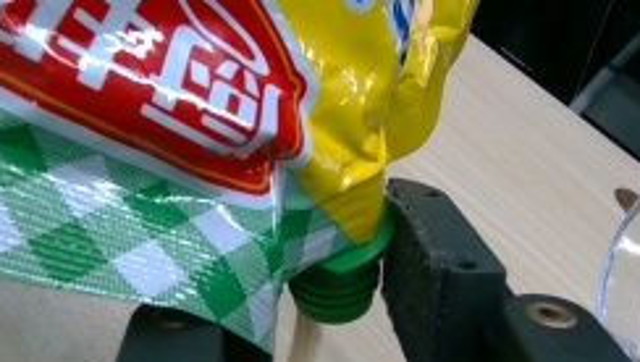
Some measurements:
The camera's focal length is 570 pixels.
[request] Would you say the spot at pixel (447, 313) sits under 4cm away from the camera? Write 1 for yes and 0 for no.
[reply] 0
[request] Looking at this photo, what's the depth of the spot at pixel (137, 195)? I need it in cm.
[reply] 6.5cm
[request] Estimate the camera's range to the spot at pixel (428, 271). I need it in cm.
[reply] 8.1cm
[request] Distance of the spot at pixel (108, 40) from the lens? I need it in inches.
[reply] 2.3in
